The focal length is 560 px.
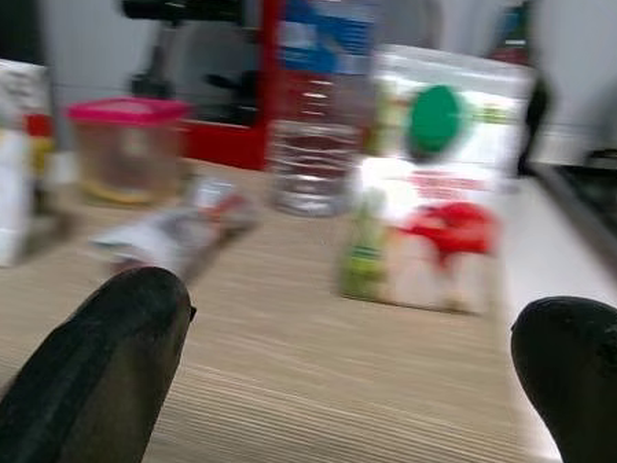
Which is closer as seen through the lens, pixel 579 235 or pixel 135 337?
pixel 135 337

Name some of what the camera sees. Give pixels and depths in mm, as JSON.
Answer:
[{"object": "juice carton", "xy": [430, 177], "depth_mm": 251}]

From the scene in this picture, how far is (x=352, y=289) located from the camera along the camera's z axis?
0.263m

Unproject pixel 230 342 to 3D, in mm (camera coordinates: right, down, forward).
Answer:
(-31, 44, 216)

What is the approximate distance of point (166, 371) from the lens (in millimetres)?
94

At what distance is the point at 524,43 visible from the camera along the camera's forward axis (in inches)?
21.79

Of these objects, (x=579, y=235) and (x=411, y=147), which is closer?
(x=411, y=147)

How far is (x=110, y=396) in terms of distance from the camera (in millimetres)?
68

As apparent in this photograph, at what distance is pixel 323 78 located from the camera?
36.3cm

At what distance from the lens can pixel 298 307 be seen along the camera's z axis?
0.251m

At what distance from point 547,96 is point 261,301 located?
43.3 centimetres

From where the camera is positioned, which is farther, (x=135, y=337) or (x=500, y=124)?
(x=500, y=124)

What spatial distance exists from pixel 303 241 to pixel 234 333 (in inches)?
5.02

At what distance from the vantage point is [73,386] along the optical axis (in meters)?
0.062

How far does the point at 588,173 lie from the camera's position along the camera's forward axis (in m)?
0.561

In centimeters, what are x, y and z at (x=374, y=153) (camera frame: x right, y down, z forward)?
(3.0, -3.6, 26.0)

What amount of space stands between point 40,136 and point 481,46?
1.558 feet

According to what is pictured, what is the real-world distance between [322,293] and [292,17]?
19.0 centimetres
